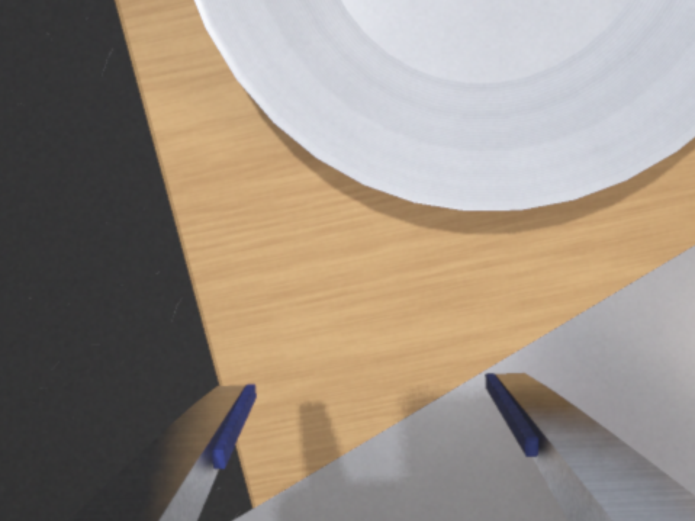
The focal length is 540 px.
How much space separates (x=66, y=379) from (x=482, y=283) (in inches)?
33.40

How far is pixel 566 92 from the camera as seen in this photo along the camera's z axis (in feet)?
0.639

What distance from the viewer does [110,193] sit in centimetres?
81.9

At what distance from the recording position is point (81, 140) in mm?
807

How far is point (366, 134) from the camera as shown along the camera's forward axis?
188 mm

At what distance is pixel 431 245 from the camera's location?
21.1cm

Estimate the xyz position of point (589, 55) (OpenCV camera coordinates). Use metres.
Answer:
(0.086, -0.072, 0.195)

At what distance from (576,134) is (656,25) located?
0.046 metres

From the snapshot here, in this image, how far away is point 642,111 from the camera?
0.187 metres

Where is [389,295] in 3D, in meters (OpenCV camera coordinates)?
(0.017, 0.014, 0.215)

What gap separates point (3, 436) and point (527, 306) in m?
0.965

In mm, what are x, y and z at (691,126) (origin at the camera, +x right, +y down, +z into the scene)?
(114, -44, 181)

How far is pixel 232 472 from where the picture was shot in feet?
2.924

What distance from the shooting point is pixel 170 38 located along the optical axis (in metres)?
0.200

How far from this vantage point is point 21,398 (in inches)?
34.28
